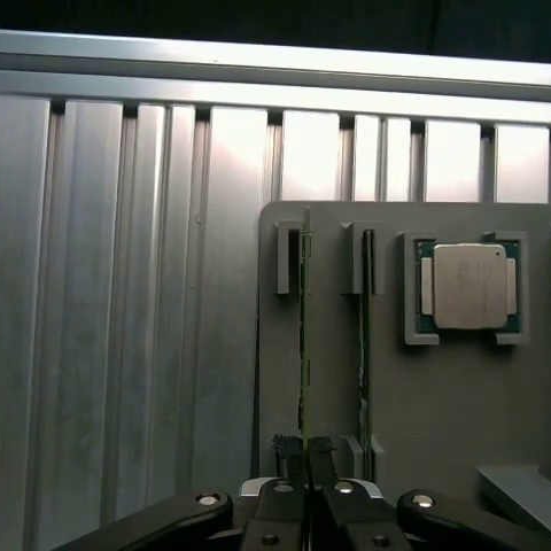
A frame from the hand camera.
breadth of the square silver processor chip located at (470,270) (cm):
3.9
